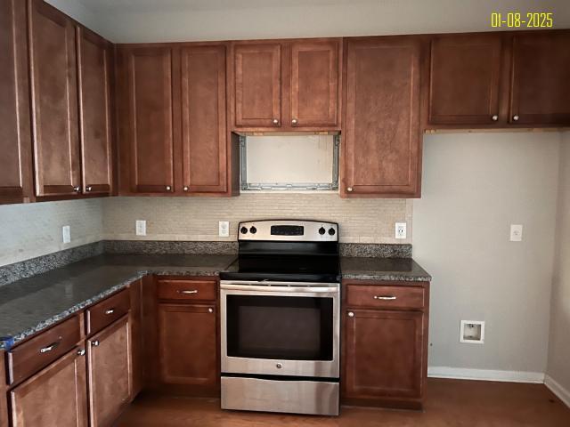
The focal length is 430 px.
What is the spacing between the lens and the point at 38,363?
5.40ft

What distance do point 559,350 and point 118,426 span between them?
2817mm

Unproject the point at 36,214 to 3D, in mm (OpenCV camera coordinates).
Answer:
(-1442, 8, 2486)

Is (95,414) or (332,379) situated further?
(332,379)

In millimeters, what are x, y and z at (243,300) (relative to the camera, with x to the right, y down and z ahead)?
(-245, 514, 2533)

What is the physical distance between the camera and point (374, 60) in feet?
8.59

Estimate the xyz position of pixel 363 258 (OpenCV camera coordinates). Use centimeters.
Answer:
(54, 31, 296)

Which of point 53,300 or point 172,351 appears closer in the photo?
point 53,300

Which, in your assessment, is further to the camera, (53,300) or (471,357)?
(471,357)

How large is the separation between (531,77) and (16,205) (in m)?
3.02

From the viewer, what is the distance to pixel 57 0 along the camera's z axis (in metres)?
2.62

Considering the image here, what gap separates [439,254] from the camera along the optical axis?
9.81 feet

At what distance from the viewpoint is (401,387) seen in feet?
8.33

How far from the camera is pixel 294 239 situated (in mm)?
2975

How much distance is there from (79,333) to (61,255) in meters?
0.94

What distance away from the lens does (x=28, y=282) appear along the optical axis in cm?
227

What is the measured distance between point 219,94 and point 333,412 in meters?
2.07

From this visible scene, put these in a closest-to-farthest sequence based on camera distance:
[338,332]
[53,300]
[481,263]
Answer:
[53,300] < [338,332] < [481,263]

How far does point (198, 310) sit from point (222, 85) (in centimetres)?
141

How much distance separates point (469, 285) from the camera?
9.82 ft

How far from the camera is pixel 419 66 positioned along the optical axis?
8.50 ft

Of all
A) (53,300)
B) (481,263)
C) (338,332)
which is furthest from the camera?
(481,263)

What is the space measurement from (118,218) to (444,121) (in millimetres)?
2362
